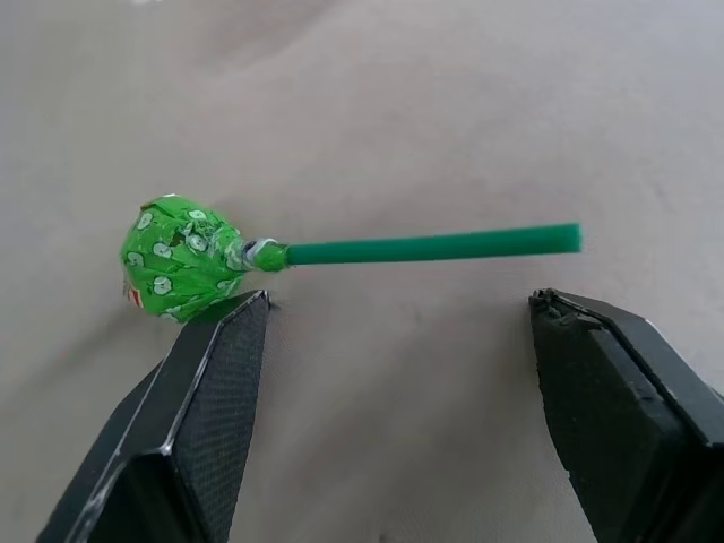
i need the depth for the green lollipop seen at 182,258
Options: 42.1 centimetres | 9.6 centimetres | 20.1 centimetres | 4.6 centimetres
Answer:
9.6 centimetres
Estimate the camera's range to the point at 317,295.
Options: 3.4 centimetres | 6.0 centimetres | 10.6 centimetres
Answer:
10.6 centimetres
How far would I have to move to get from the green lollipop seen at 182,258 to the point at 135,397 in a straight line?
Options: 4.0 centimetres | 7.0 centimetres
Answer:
4.0 centimetres
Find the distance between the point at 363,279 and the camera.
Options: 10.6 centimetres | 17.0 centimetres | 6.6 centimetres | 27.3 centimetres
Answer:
10.6 centimetres
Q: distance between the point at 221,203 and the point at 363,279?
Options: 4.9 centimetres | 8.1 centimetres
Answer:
4.9 centimetres
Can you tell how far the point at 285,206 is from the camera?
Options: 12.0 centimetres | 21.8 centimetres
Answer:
12.0 centimetres
